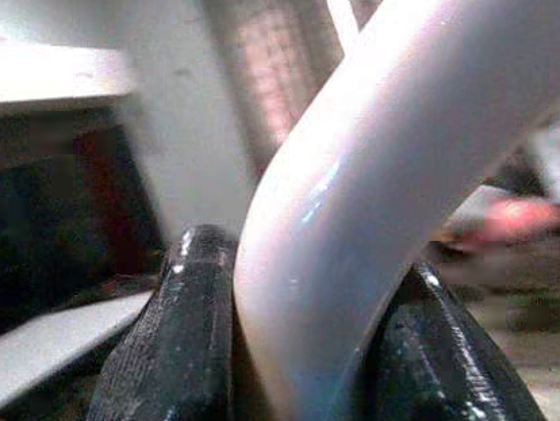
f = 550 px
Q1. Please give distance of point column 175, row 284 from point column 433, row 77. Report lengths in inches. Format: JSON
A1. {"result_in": 1.5}

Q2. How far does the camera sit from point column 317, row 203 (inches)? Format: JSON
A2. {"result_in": 2.6}

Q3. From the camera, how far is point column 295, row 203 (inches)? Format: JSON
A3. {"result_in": 2.6}

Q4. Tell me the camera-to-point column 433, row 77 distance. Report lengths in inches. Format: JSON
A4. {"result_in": 2.5}

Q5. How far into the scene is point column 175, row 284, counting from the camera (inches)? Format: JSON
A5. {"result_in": 2.7}

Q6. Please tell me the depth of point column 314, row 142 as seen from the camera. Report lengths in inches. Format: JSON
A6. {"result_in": 2.7}

